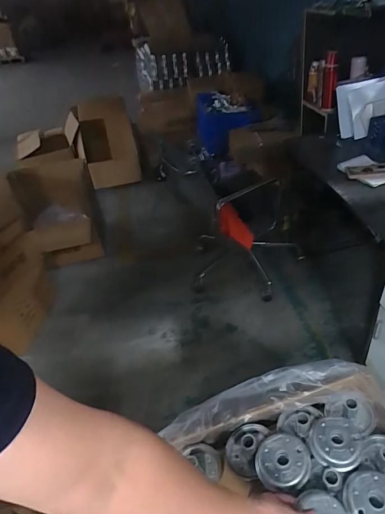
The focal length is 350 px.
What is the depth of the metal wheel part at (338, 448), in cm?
61.1
